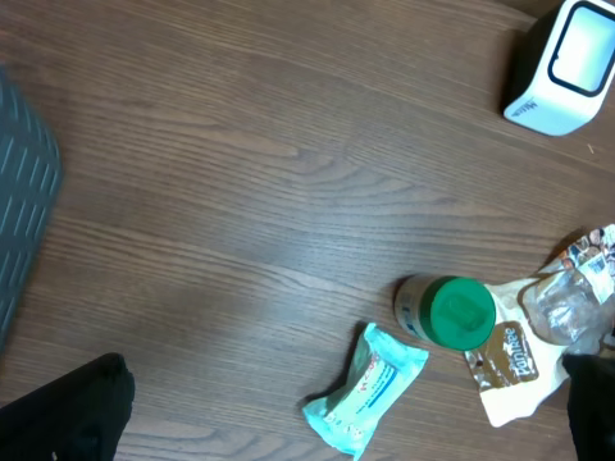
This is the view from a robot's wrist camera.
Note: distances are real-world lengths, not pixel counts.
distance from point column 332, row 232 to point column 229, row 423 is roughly 210 millimetres
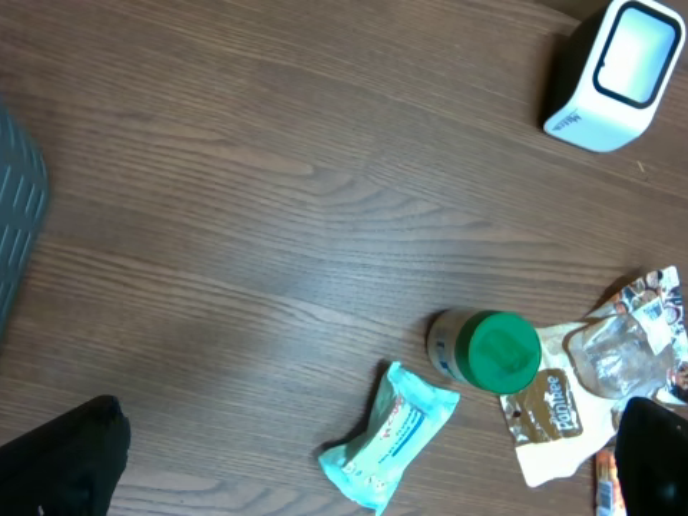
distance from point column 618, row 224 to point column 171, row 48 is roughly 485 millimetres
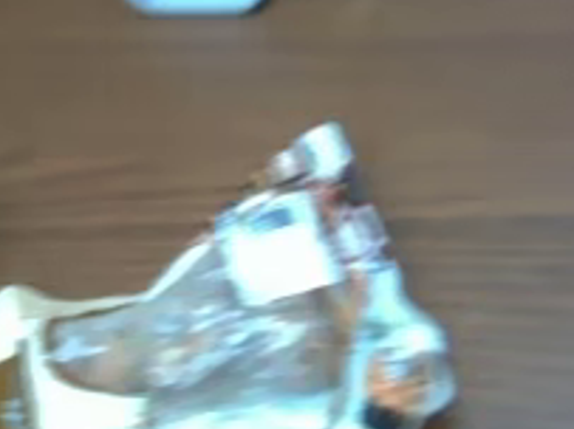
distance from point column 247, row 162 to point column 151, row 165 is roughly 54 millimetres
